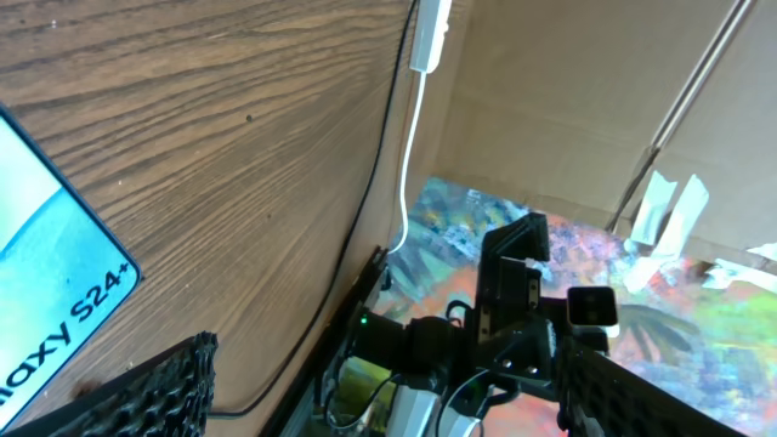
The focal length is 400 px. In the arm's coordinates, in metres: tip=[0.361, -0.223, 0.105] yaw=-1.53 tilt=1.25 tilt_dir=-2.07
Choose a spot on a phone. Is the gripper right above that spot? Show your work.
Phone: pixel (68, 267)
Where the gripper would land: (43, 218)
Error right in the picture ~ -0.007 m (measured parallel to the ground, though from here the point appears right of the landing spot)
Error up in the picture ~ -0.020 m
Picture right, in the arm's axes = (cos(yaw), sin(yaw)) = (cos(-1.53), sin(-1.53)) = (0.041, -0.999)
Picture up, in the arm's axes = (-sin(yaw), cos(yaw)) = (0.999, 0.041)
Move = error right * picture right + error up * picture up = -0.007 * (0.041, -0.999) + (-0.020) * (0.999, 0.041) = (-0.020, 0.006) m
Goal = tip + move = (0.361, -0.223) + (-0.020, 0.006) = (0.341, -0.217) m
Distance to move = sqrt((-0.020)**2 + 0.006**2) = 0.021 m
Lined up (within 0.02 m)? 0.021 >= 0.02, so no
